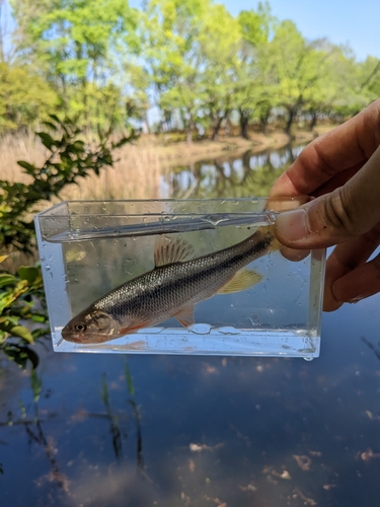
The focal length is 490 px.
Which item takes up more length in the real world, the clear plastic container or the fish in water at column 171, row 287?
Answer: The clear plastic container.
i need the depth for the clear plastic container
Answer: Approximately 10.4 in.
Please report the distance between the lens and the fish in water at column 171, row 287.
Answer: Approximately 10.1 in.
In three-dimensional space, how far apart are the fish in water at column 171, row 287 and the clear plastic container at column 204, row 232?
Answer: Approximately 1.4 in.
